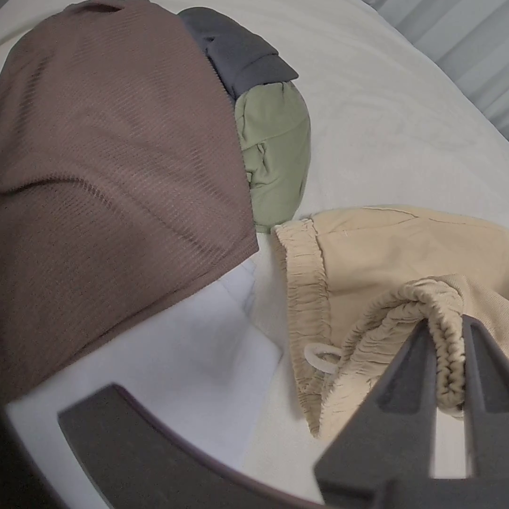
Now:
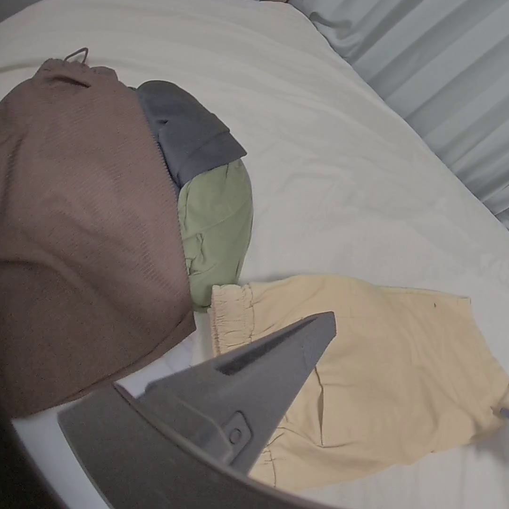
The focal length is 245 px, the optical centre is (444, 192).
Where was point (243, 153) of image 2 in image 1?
[294, 75]
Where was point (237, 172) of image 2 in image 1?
[292, 90]
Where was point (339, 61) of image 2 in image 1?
[365, 6]
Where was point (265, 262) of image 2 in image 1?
[327, 182]
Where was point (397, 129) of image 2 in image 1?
[430, 72]
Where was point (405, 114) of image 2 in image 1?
[436, 59]
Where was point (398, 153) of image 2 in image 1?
[436, 93]
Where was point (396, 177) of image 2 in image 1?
[438, 114]
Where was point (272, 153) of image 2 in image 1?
[320, 82]
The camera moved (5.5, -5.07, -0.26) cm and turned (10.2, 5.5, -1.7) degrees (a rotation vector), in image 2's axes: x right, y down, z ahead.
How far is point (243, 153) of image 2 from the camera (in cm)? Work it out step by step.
Same point in image 1: (294, 75)
Lens distortion: too large to triangulate
Depth ≈ 24.4 cm
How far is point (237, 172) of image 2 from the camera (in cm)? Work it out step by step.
Same point in image 1: (292, 90)
Lens distortion: too large to triangulate
Depth ≈ 22.3 cm
